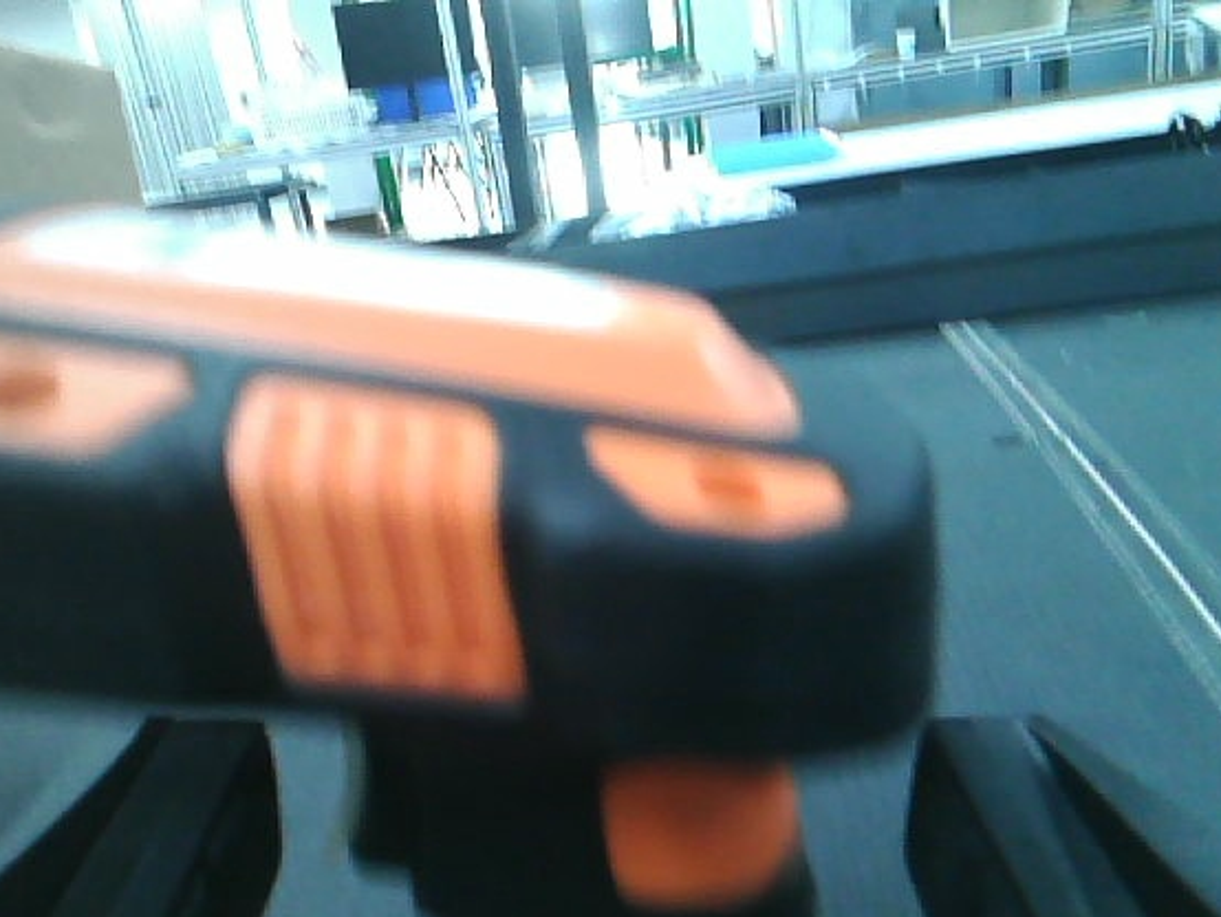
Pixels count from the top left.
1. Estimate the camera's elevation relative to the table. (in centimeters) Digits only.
18.9
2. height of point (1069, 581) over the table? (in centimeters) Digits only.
0.0
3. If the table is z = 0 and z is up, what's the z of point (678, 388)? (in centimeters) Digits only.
15.9
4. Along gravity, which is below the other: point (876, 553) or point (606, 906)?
point (606, 906)
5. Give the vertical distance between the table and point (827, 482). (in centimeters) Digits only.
15.1
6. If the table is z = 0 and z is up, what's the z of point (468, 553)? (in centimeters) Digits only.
15.2
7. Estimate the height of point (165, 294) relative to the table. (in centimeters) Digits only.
17.5
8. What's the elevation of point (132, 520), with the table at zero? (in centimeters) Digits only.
15.9
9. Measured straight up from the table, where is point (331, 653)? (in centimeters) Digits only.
14.5
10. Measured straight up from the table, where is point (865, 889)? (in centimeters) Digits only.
0.0
